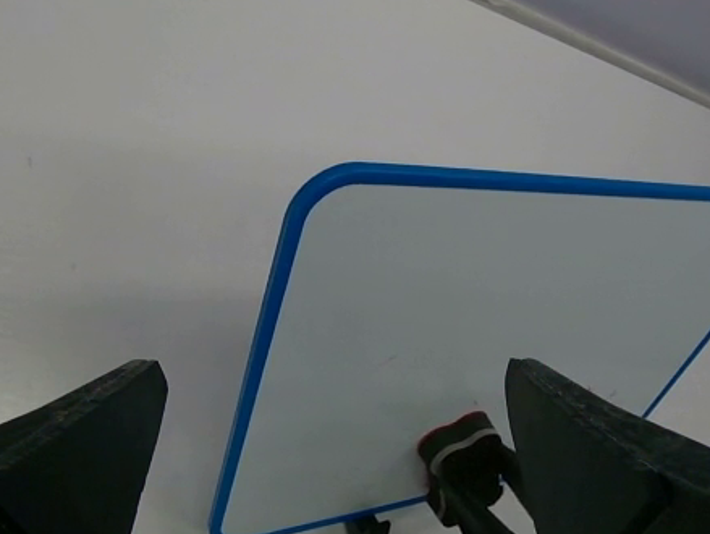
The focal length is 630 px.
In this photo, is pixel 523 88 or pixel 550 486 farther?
pixel 523 88

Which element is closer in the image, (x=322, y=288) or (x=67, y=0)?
(x=322, y=288)

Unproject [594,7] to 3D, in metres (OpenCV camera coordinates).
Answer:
(0.223, -0.241, 0.598)

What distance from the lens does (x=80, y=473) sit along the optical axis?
0.339 ft

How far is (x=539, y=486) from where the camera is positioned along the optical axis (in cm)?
12.2

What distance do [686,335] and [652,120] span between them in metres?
0.357

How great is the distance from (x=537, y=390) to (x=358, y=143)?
1.103 ft

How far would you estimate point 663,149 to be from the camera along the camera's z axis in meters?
0.618

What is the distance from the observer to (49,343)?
1.010 feet

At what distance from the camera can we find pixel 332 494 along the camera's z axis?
31.0 cm

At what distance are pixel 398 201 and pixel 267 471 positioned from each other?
0.466ft

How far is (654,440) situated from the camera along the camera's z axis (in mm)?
91

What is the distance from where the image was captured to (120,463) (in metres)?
0.121

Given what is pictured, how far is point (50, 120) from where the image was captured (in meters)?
0.345

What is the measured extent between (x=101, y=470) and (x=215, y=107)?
1.038 ft

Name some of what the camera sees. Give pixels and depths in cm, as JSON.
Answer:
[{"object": "black eraser block", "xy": [463, 444], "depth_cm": 30.5}]

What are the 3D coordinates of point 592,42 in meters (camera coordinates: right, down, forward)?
(0.231, -0.217, 0.621)
